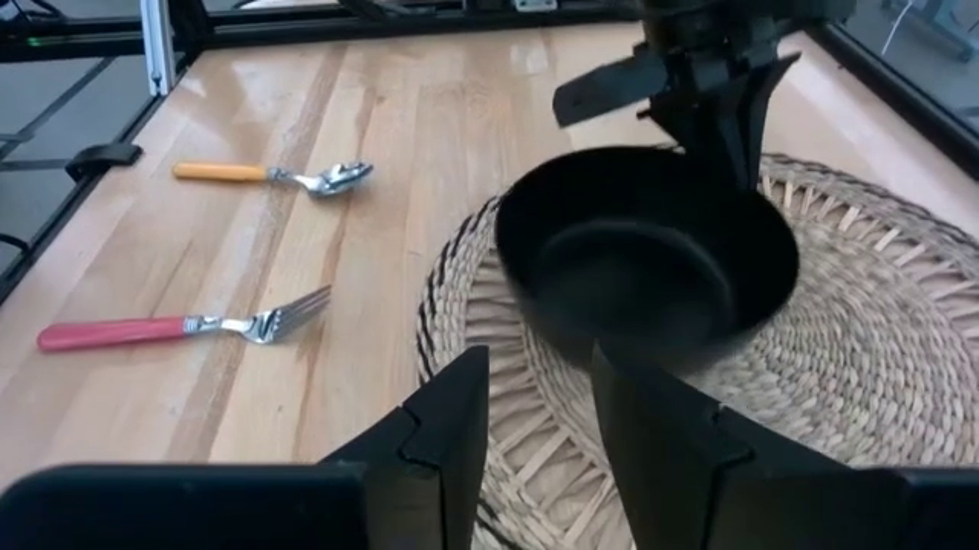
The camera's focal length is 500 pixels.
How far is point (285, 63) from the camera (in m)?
0.582
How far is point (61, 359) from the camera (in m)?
0.309
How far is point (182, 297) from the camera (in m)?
0.340
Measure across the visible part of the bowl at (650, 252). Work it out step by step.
Physical span ≈ 15.3 cm
Edge pixels: (500, 259), (797, 259)
Span in the image = 797 − 500 = 297 px
